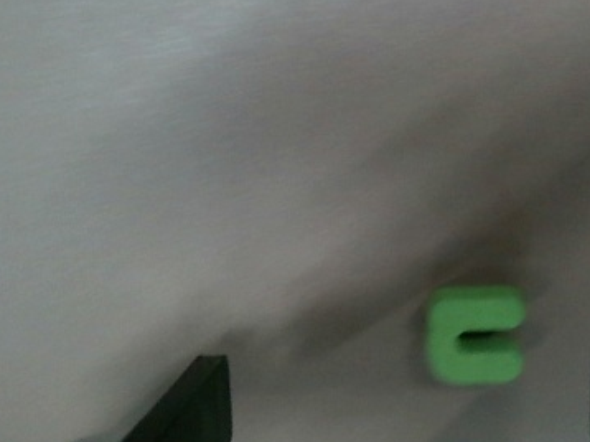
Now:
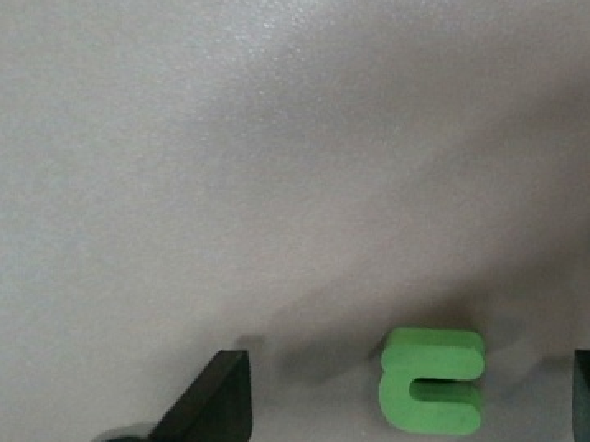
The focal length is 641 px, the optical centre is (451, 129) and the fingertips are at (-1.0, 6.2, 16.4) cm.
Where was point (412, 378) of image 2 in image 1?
[458, 332]
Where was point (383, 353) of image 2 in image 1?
[429, 312]
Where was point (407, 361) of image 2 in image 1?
[452, 316]
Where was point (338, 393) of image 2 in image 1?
[374, 357]
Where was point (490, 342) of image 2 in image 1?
[525, 292]
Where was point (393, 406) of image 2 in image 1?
[440, 361]
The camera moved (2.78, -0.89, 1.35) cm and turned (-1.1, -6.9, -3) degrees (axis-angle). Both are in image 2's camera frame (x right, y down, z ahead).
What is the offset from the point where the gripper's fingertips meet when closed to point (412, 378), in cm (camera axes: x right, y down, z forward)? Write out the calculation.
Same point in image 1: (458, 332)
Lens distortion: small
Without the rotation = (458, 332) rotated by (1.1, 6.9, 3) degrees = (525, 322)
Disparity in x = 525 - 412 = 113 px
Pixels from centre = 525 - 451 = 74 px
Depth = (focal length * move right - pixels from centre * move ahead) / disparity = (641 * 2.78 - 74 * 1.35) / 113 = (1781.98 - 99.9) / 113 = 1682.08 / 113 = 14.9 cm
Right of the camera = (x - centre x) * depth / focal length = (412 - 451) * 14.9 / 641 = -0.9 cm
Down from the camera = (y - centre y) * depth / focal length = (378 - 129) * 14.9 / 641 = 5.8 cm
From the fingertips = (right, down, depth) - fingertips = (-0.9, 5.8, 14.9) - (-1.0, 6.2, 16.4) = (0.1, -0.4, -1.5) cm
Is that point where the fingertips would close? yes
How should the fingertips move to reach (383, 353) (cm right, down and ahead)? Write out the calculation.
Same point in image 1: (429, 312)
Lens distortion: small
Without the rotation = (429, 312) rotated by (1.1, 6.9, 3) degrees = (497, 300)
Disparity in x = 497 - 383 = 114 px
Pixels from centre = 497 - 451 = 46 px
Depth = (focal length * move right - pixels from centre * move ahead) / disparity = (641 * 2.78 - 46 * 1.35) / 114 = (1781.98 - 62.1) / 114 = 1719.88 / 114 = 15.1 cm
Right of the camera = (x - centre x) * depth / focal length = (383 - 451) * 15.1 / 641 = -1.6 cm
Down from the camera = (y - centre y) * depth / focal length = (353 - 129) * 15.1 / 641 = 5.3 cm
From the fingertips = (right, down, depth) - fingertips = (-1.6, 5.3, 15.1) - (-1.0, 6.2, 16.4) = (-0.6, -0.9, -1.3) cm
Is that point where the fingertips would close? maybe
